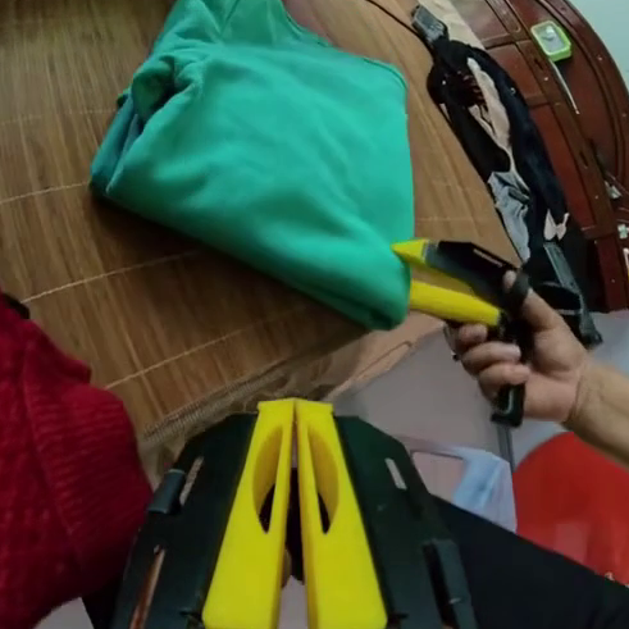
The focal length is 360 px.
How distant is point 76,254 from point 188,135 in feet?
0.444

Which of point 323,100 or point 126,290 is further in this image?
point 323,100

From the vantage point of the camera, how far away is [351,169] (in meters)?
0.422

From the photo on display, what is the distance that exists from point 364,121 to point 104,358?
0.442m

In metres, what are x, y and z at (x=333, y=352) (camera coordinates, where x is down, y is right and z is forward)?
(0.045, 0.023, 0.430)

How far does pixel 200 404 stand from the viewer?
0.966 ft

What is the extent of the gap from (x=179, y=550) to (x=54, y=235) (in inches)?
11.17

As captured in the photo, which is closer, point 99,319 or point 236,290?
point 99,319

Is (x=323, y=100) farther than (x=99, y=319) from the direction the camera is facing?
Yes

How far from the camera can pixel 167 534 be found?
0.065 m

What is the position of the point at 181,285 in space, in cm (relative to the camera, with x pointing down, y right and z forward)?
(-3.0, -11.8, 31.5)

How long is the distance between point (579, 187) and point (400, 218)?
1.988 meters

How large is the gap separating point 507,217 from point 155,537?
1370mm

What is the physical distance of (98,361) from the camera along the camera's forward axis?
0.807ft

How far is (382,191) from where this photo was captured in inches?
17.96

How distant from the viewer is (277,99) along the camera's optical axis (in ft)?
1.208

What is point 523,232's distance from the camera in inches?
48.16

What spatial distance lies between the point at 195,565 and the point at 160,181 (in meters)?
0.282

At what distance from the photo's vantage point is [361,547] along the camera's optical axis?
0.066 meters

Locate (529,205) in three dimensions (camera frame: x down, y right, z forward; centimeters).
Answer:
(-46.6, 82.6, 128.2)

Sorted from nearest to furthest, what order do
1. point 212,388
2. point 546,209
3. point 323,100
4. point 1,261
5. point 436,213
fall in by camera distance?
point 1,261, point 212,388, point 323,100, point 436,213, point 546,209

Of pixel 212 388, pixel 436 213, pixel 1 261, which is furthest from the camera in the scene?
pixel 436 213

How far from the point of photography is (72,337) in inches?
9.36
